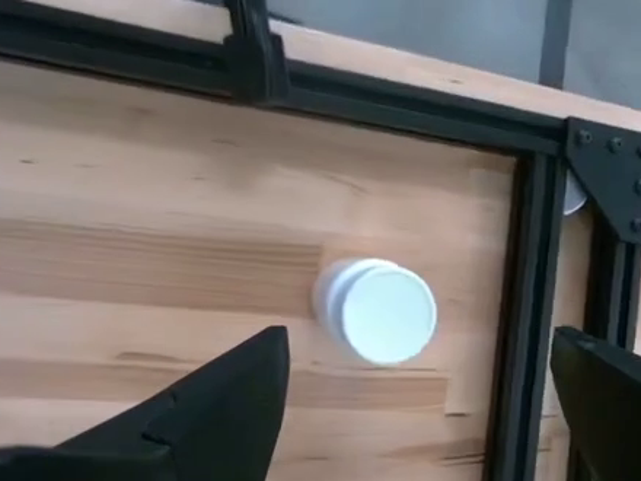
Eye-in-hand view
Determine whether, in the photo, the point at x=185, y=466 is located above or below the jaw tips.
below
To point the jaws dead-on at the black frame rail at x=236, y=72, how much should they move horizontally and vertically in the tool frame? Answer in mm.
74 mm to the left, then 62 mm up
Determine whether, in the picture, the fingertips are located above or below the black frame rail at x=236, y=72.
below
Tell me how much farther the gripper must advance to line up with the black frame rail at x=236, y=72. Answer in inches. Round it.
5 in
